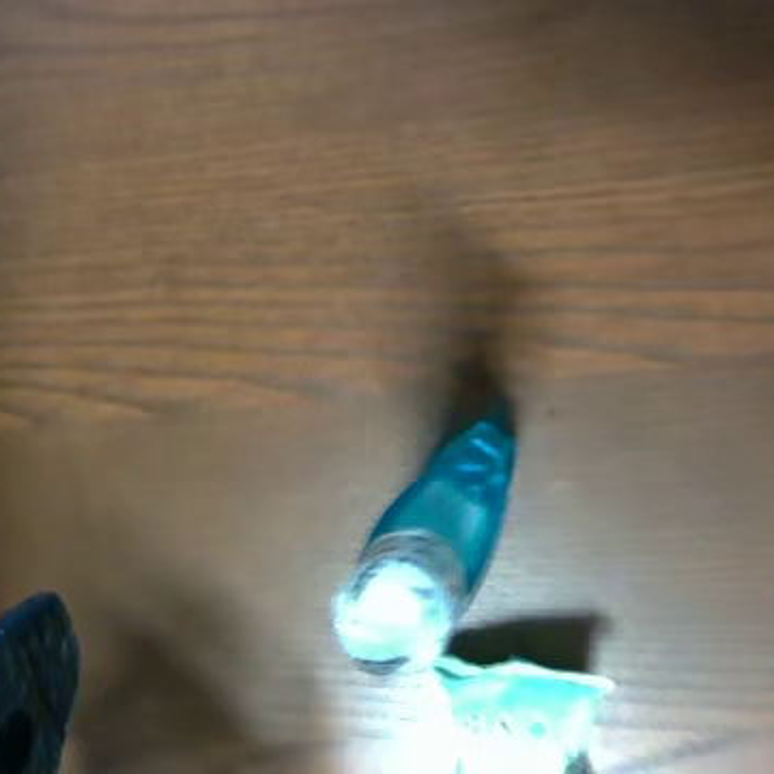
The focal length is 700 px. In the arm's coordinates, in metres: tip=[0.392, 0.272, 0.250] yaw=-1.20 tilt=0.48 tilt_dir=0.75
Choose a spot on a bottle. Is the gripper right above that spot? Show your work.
Bottle: pixel (405, 594)
Going straight down, the gripper lands at: (504, 474)
Offset right in the picture ≈ -0.020 m
Offset up in the picture ≈ -0.020 m
Picture right, in the arm's axes = (cos(yaw), sin(yaw)) = (cos(-1.20), sin(-1.20)) = (0.362, -0.932)
Picture up, in the arm's axes = (-sin(yaw), cos(yaw)) = (0.932, 0.362)
Move = offset right · picture right + offset up · picture up = -0.020 · (0.362, -0.932) + (-0.020) · (0.932, 0.362) = (-0.026, 0.011) m
New position = tip + move = (0.392, 0.272) + (-0.026, 0.011) = (0.366, 0.283) m
Length of the move = √((-0.026)² + 0.011²) = 0.028 m
Lined up (within 0.02 m)? 0.028 ≥ 0.02, so no
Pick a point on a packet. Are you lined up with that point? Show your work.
Packet: pixel (525, 708)
Going straight down, the gripper lands at: (504, 474)
Offset right in the picture ≈ 0.008 m
Offset up in the picture ≈ -0.112 m
Picture right, in the arm's axes = (cos(yaw), sin(yaw)) = (cos(-1.20), sin(-1.20)) = (0.362, -0.932)
Picture up, in the arm's axes = (-sin(yaw), cos(yaw)) = (0.932, 0.362)
Move = offset right · picture right + offset up · picture up = 0.008 · (0.362, -0.932) + (-0.112) · (0.932, 0.362) = (-0.101, -0.048) m
New position = tip + move = (0.392, 0.272) + (-0.101, -0.048) = (0.291, 0.224) m
Length of the move = √((-0.101)² + (-0.048)²) = 0.112 m
Lined up (within 0.02 m)? 0.112 ≥ 0.02, so no
